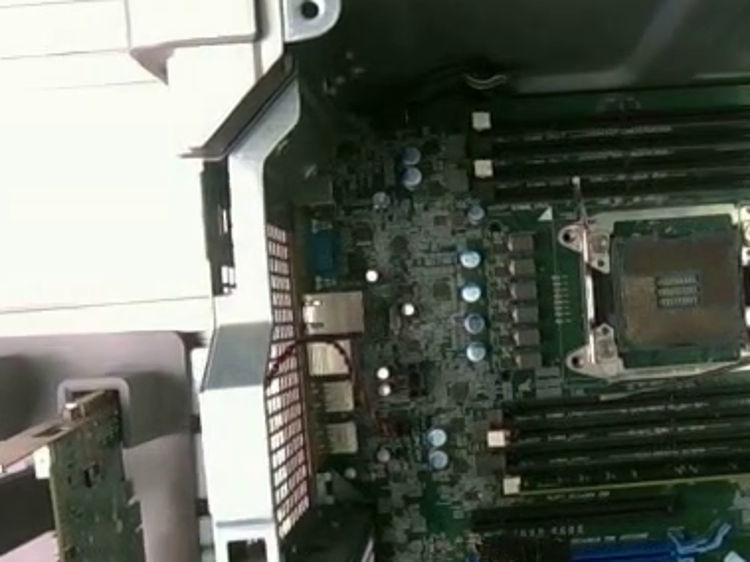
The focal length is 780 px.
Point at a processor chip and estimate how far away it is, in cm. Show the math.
Position in the image: (679, 285)
Edge pixels: (617, 292), (743, 287)
Size in the image = √((743 − 617)² + (292 − 287)²) = 126 px
Physical size ≈ 5.7 cm
Depth = focal length × physical size / size in the image = 780 × 5.7 / 126 = 35.3 cm
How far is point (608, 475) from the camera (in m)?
0.333
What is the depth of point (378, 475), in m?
0.350
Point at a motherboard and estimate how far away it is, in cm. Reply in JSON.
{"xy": [663, 333], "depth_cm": 34.9}
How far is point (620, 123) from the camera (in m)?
0.347
